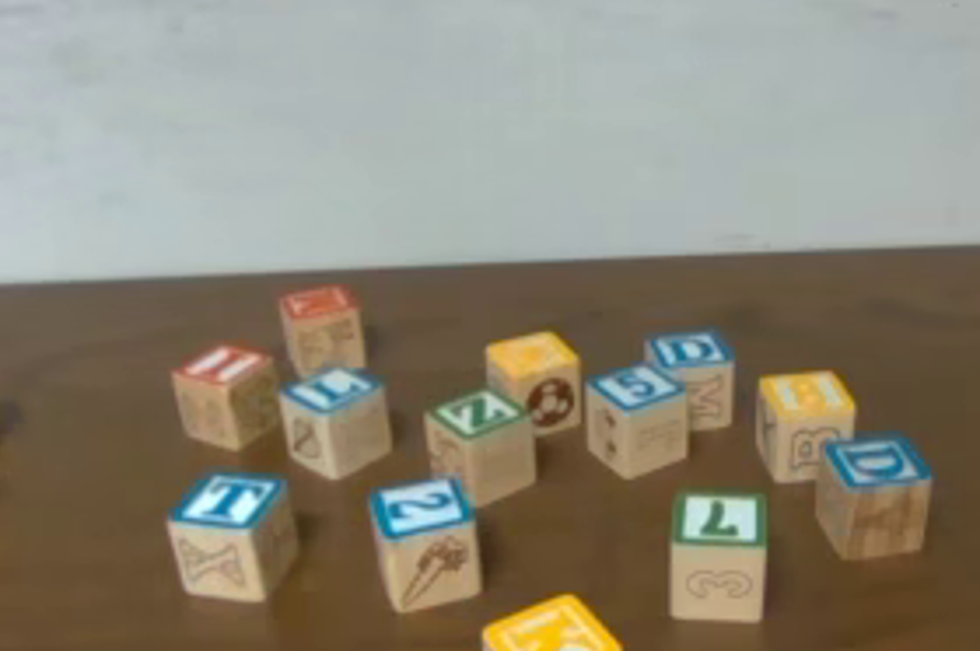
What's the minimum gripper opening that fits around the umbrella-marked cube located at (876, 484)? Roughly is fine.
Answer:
37 millimeters
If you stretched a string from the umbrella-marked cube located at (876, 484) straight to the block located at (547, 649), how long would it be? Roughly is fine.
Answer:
132 millimeters
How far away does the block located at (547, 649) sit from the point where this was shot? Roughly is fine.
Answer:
308 millimeters
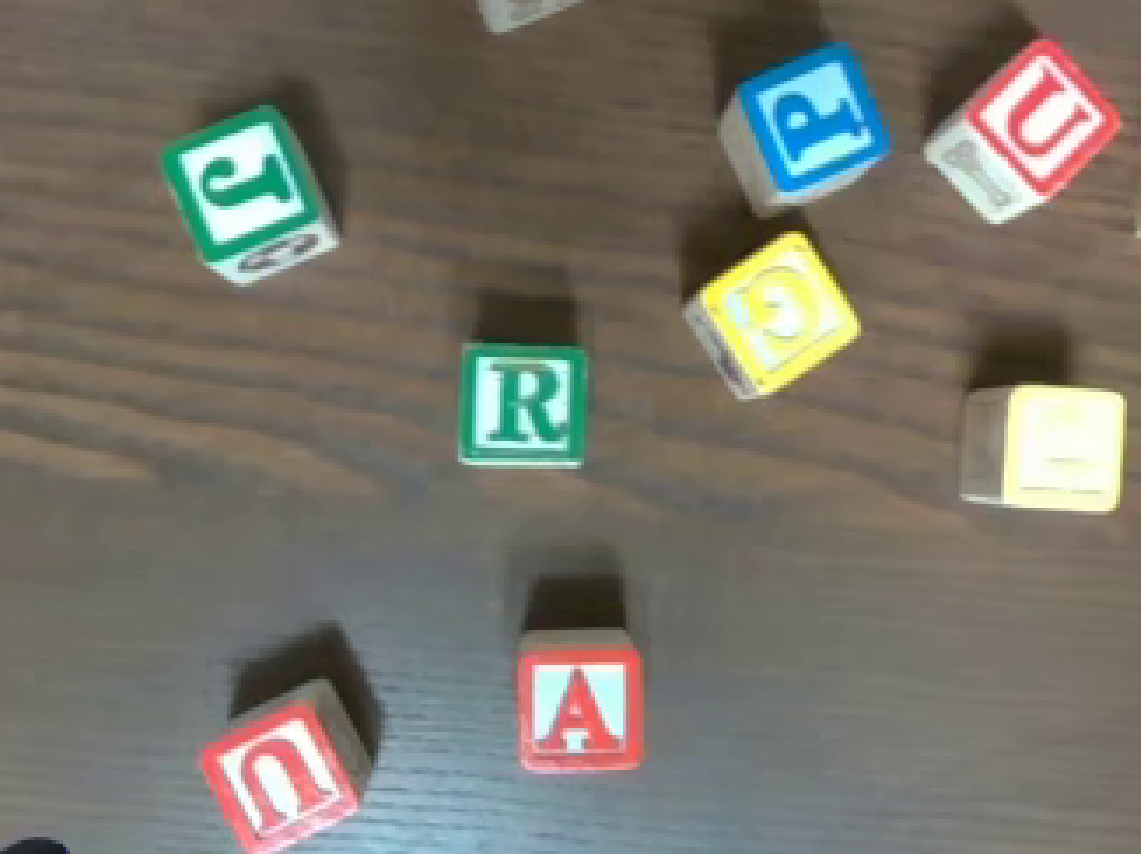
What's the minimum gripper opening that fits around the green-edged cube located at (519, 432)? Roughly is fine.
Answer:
30 millimeters
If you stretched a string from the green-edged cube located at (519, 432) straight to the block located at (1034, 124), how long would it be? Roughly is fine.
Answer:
148 millimeters
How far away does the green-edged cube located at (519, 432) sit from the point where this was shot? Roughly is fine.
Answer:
274 millimeters
